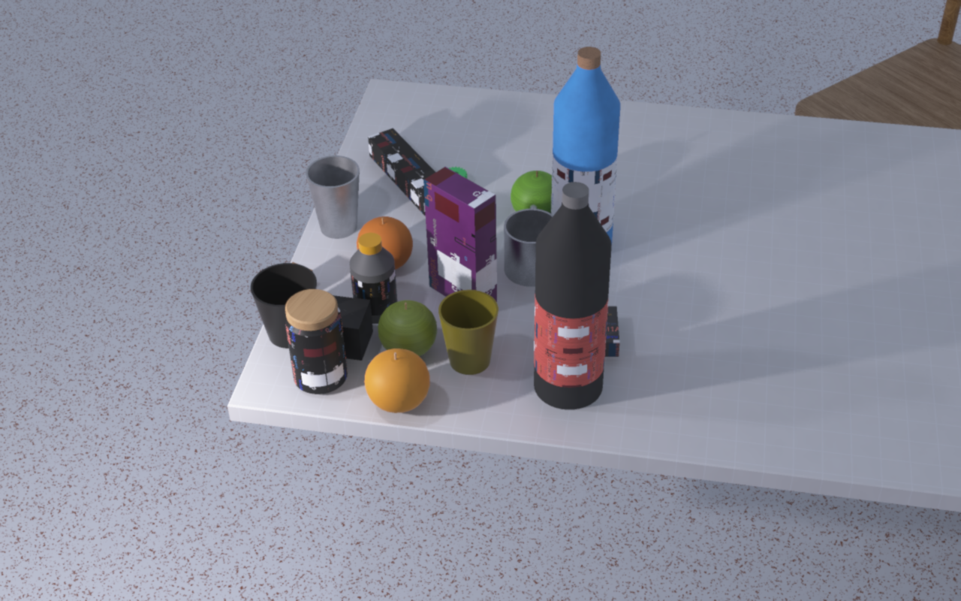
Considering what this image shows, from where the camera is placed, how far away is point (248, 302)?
280.7cm

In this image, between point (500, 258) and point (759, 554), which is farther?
point (759, 554)

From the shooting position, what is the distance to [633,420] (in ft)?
5.545

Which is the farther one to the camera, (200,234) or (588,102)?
(200,234)

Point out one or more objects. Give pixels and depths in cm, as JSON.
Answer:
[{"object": "cup", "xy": [335, 194], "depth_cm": 189.9}]

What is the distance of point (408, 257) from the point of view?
1890mm

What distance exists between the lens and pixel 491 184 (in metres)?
2.054

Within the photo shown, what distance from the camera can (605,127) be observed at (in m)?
1.775

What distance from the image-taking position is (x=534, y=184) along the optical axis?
76.40 inches

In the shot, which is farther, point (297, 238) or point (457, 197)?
point (297, 238)

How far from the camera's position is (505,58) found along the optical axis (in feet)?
11.433

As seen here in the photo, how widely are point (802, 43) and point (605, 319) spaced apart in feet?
6.935

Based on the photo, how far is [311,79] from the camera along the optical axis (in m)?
3.429

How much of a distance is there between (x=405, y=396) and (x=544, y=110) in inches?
27.97

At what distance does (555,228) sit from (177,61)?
2197mm

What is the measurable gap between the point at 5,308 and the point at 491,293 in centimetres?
138.8

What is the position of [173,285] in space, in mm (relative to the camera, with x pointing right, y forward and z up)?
(-643, 2851, 32)

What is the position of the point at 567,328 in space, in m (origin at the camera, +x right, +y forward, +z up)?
(0.103, 1.613, -0.033)
